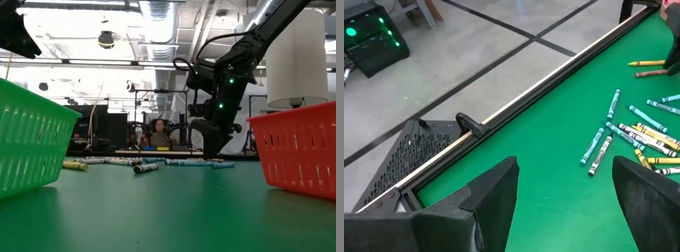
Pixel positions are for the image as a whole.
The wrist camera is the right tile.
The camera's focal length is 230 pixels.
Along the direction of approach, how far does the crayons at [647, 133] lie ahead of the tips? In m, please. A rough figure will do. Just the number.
0.26

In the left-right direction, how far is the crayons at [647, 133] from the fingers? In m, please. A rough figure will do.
right: 0.16

